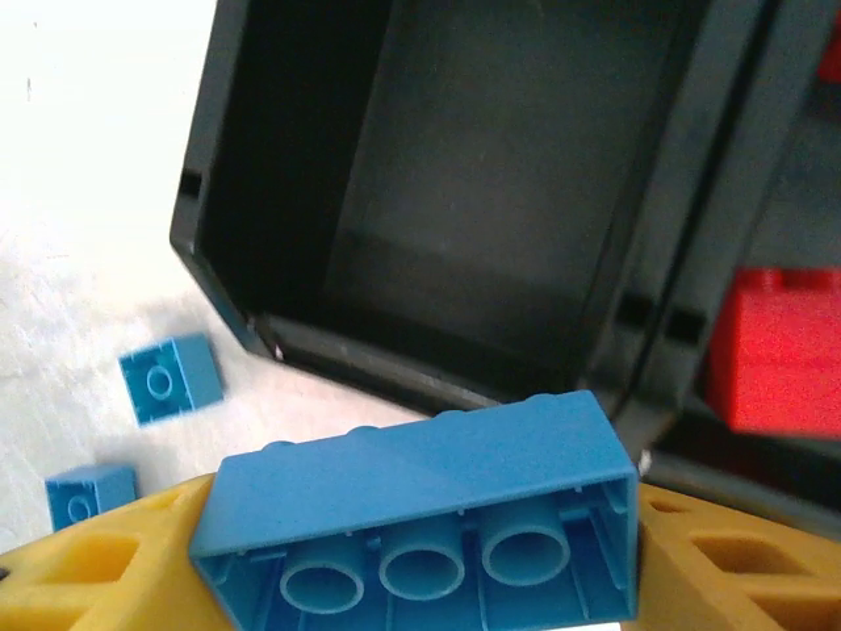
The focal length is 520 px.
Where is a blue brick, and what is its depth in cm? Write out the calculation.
Position in the image: (489, 519)
Opposite edges: (192, 543), (636, 503)
Apparent span = √((636 - 192)² + (543 - 503)²) = 446 px
Actual span ≈ 5.5 cm
Distance from the camera = focal length × actual span / apparent span = 520 × 5.5 / 446 = 6.4 cm
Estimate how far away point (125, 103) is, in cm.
23.2
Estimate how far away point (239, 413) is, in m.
0.230
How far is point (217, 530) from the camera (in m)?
0.065
